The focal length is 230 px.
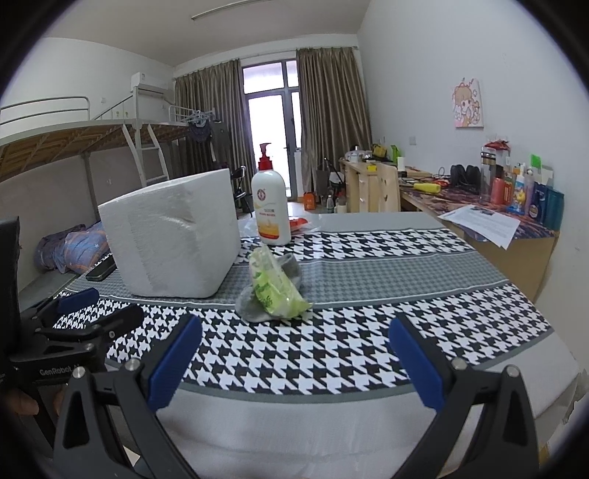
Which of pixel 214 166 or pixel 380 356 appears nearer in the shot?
pixel 380 356

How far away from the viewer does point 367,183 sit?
5.270 feet

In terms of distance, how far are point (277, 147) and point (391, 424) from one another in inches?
156.08

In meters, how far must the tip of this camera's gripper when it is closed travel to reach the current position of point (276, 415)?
0.096

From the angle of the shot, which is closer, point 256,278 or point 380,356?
point 380,356

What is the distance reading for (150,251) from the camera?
0.865 ft

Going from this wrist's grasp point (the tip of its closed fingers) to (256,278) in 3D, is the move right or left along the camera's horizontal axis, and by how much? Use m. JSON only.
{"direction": "left", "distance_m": 0.043}

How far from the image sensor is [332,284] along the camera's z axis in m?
0.308

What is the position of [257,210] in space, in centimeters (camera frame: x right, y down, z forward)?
(-7.2, -7.7, 42.8)

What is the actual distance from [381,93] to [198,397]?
3224 millimetres

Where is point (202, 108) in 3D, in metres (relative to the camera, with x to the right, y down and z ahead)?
(-1.630, -2.511, 3.146)

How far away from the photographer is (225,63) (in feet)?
9.080

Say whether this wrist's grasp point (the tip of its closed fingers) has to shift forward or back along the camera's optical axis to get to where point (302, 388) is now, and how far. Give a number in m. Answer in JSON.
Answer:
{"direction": "forward", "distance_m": 0.039}

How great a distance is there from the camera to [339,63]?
267.8 cm

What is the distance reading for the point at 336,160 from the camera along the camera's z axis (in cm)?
339.6

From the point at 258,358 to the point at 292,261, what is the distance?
0.405 feet

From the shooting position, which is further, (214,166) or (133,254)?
(214,166)

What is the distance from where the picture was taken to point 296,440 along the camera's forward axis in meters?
0.122

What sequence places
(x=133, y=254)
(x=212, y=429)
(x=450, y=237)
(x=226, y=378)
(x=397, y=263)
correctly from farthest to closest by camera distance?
1. (x=450, y=237)
2. (x=397, y=263)
3. (x=133, y=254)
4. (x=226, y=378)
5. (x=212, y=429)

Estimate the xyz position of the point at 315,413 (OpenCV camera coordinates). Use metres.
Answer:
(0.016, 0.128, 0.143)

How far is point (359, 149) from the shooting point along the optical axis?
3.108 m

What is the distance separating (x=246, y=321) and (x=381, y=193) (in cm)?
105.7

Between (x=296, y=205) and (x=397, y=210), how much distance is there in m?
2.882

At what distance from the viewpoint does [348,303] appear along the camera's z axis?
10.49 inches

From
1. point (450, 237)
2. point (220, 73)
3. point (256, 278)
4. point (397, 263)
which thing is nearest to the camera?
point (256, 278)

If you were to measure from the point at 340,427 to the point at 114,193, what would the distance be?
128.74 inches

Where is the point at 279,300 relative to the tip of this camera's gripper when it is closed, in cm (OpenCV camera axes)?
(-1.8, 1.5, 10.2)
